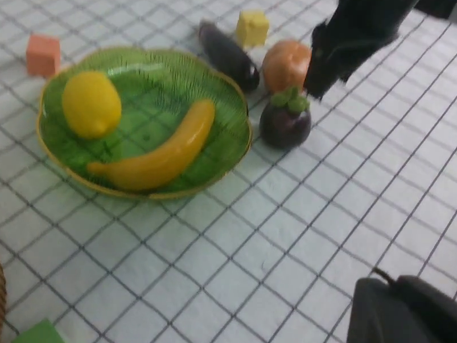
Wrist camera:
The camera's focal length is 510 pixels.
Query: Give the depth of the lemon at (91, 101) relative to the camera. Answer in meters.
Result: approx. 0.571 meters
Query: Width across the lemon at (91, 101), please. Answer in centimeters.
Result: approx. 6.5 centimeters
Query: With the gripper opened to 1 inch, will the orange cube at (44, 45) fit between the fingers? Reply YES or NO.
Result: NO
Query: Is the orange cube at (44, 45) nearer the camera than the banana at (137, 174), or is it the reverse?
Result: the banana
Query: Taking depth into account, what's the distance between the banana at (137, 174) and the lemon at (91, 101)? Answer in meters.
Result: approx. 0.101 meters
